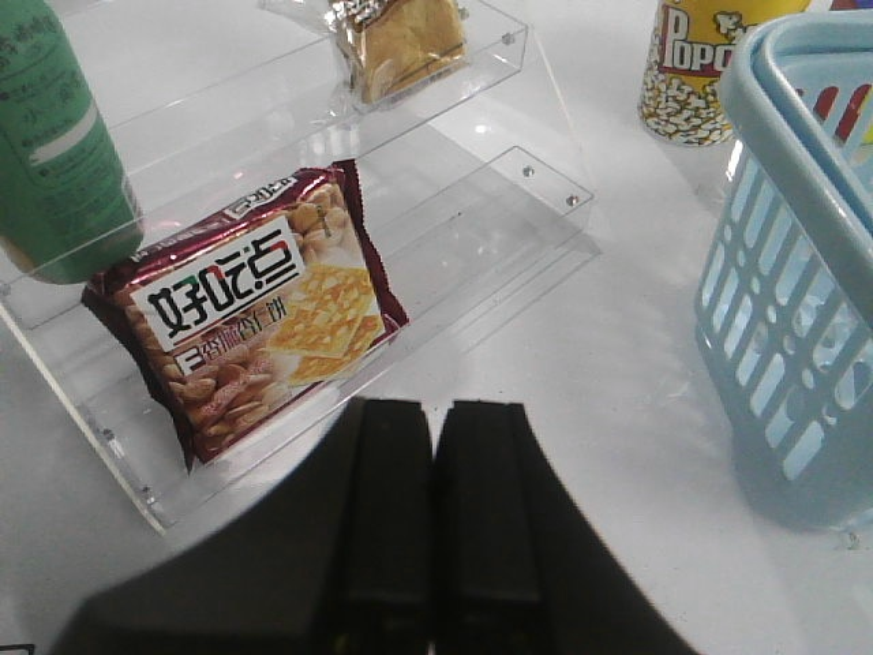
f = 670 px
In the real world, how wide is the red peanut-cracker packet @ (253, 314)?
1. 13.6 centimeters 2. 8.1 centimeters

1.

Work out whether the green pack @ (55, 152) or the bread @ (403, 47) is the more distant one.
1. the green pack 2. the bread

2.

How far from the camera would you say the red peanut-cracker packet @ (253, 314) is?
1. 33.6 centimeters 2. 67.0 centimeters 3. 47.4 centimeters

1.

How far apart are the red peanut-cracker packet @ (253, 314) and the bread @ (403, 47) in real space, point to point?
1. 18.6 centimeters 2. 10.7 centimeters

1.

